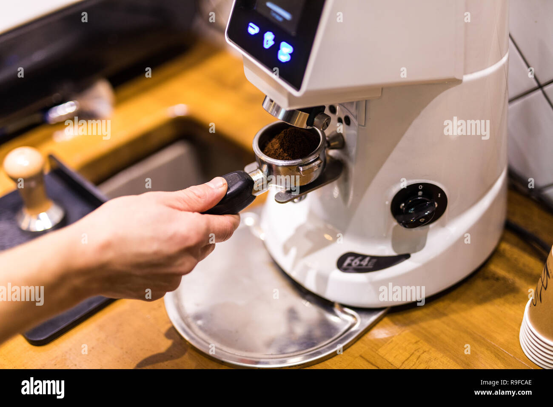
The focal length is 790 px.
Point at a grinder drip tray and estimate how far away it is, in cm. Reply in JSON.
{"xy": [259, 309], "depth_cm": 76.4}
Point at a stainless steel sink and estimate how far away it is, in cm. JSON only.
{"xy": [168, 160], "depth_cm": 109.7}
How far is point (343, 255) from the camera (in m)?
0.745
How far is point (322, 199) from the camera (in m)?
0.749
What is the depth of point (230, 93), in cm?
108.2
